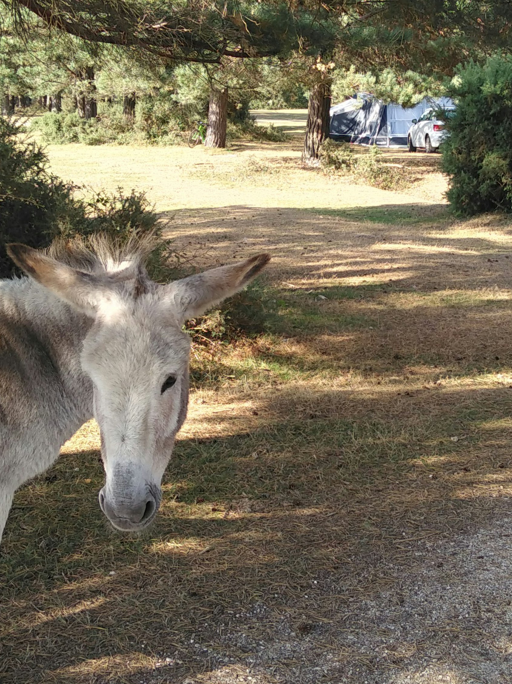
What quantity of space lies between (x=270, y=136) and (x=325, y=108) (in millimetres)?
10324

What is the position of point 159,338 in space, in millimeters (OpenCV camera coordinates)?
(-356, -15, 3458)

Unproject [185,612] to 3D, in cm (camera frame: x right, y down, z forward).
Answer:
(-36, 141, 483)

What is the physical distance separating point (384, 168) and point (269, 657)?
23715 millimetres

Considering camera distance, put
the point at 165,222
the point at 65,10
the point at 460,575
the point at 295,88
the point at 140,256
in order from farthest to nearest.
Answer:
the point at 295,88
the point at 165,222
the point at 65,10
the point at 460,575
the point at 140,256

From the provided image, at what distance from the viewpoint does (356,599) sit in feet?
16.2

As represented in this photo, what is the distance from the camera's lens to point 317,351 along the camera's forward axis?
9784 mm

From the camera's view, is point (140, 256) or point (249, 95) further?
point (249, 95)

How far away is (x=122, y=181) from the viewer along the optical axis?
23154mm

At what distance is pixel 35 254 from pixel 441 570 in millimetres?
3006

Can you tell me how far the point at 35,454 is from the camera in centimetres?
401

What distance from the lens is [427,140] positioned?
33147 millimetres

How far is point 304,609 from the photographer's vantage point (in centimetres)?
485

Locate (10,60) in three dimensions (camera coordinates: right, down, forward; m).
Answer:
(-2.09, -2.41, 7.94)

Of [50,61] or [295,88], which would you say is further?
[295,88]

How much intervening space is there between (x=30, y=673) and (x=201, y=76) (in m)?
25.9

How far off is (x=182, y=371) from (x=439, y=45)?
19.9 ft

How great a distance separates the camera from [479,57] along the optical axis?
9.12 meters

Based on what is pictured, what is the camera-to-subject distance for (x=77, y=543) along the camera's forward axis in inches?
222

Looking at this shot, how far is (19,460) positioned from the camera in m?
3.97

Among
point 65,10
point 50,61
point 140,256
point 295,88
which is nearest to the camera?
point 140,256

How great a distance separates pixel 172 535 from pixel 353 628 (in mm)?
1523
